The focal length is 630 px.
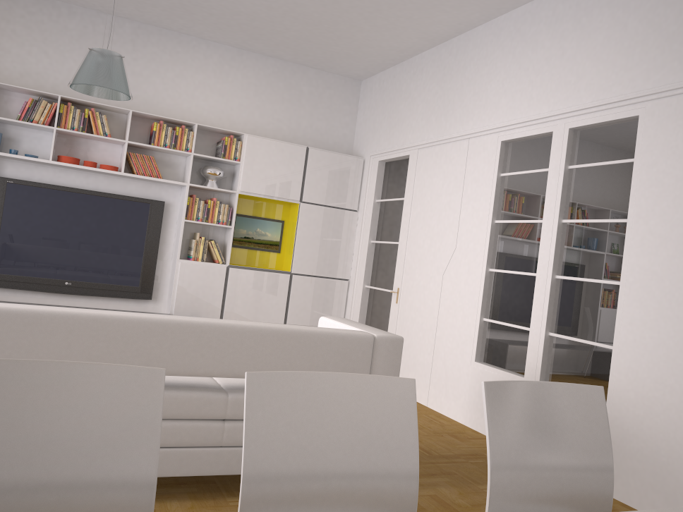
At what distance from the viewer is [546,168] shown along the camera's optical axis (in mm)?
4706

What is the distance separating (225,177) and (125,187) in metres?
1.09

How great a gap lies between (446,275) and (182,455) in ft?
10.8

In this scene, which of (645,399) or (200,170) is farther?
(200,170)

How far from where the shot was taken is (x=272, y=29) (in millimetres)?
6417

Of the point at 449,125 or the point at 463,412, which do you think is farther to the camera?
the point at 449,125

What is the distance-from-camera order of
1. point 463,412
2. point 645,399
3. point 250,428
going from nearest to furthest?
1. point 250,428
2. point 645,399
3. point 463,412

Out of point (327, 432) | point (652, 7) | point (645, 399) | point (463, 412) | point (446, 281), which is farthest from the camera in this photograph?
point (446, 281)

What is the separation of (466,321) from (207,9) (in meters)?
3.89

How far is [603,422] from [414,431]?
2.27 ft

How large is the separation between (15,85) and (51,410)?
598 cm

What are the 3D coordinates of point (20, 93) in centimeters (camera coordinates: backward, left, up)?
(-622, 319, 162)

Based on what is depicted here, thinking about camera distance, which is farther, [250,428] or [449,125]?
[449,125]

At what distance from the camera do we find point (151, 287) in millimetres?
6749

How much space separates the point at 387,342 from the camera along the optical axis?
11.0 feet

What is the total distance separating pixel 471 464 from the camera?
4.13m

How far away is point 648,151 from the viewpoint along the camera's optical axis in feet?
12.6

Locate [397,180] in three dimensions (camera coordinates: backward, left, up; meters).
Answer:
(-7.52, -0.68, 0.91)

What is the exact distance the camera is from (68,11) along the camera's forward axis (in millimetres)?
6445

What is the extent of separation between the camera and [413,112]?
657 cm

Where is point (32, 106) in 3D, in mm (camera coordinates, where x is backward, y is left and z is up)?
(-6067, 2990, 1453)

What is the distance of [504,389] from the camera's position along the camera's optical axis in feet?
6.03

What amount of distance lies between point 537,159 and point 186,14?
12.6ft
